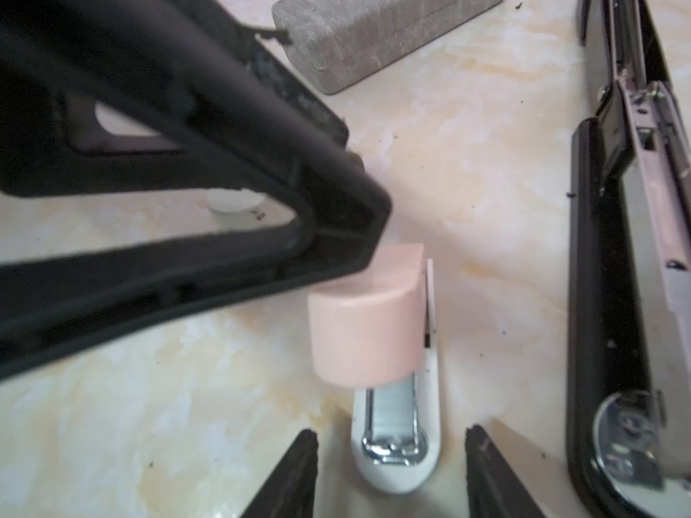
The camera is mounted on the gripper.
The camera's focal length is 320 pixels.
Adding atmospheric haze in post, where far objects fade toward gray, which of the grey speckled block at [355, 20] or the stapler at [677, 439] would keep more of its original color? the stapler
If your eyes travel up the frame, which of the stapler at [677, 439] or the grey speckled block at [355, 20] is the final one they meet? the grey speckled block
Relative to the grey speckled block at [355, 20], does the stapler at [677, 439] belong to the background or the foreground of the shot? the foreground
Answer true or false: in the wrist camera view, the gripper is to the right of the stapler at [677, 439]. false
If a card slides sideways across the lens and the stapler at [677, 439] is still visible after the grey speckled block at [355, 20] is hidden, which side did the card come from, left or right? left
